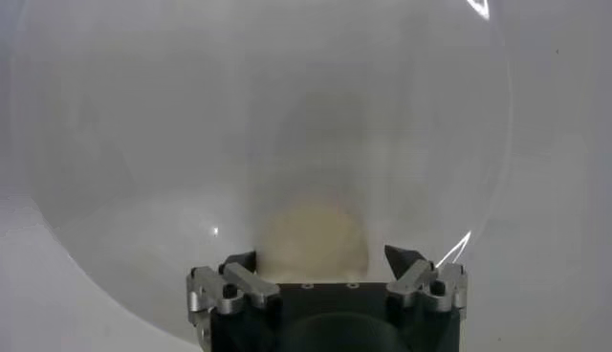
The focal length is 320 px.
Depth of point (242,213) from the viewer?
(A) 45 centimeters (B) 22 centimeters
B
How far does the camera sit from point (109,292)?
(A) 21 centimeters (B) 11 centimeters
A
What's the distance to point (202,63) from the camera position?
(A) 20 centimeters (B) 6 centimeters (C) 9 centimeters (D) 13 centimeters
A
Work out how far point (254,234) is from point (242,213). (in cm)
2 centimeters
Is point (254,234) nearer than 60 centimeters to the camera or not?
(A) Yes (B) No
A
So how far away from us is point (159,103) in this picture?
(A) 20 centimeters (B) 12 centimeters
A
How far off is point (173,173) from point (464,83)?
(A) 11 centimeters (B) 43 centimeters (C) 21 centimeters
C
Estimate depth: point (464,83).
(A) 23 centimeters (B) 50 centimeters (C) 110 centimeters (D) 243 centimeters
A
